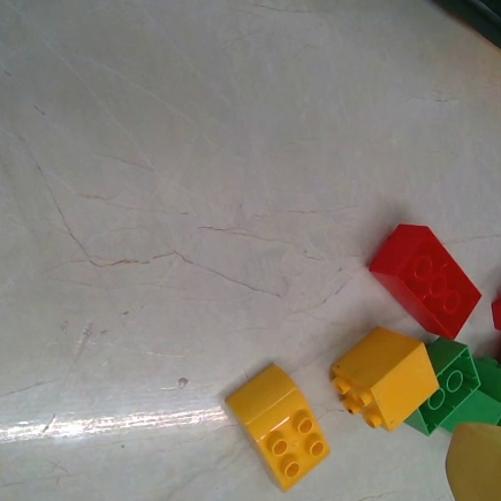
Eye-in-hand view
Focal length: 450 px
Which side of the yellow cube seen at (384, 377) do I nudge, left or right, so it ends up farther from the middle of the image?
left
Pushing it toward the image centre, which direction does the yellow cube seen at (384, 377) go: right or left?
left
